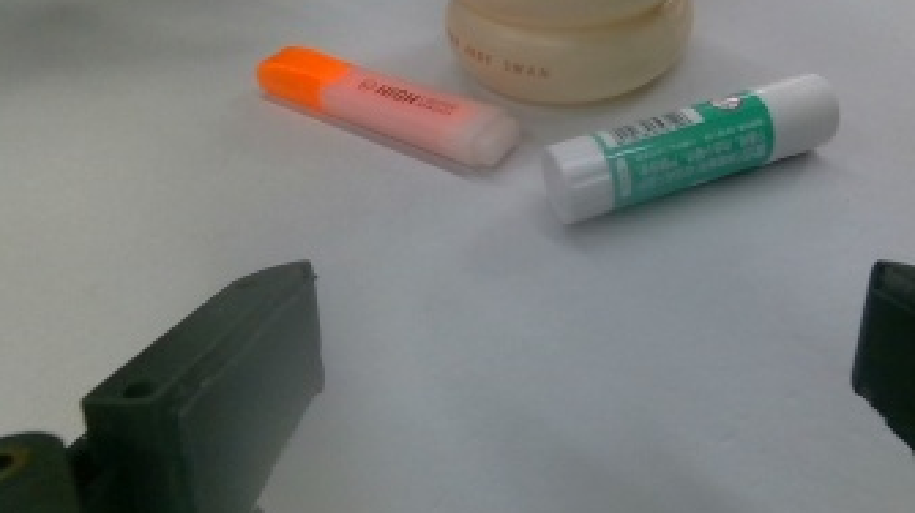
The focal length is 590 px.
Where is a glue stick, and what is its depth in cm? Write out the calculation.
Position in the image: (689, 145)
Edges: (546, 189), (837, 105)
Apparent size = sqrt((837 - 546)**2 + (189 - 105)**2) = 303 px
Physical size ~ 9.8 cm
Depth = focal length * physical size / apparent size = 590 * 9.8 / 303 = 19.1 cm
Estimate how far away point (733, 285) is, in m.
0.17
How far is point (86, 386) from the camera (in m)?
0.16
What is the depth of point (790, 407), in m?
0.14
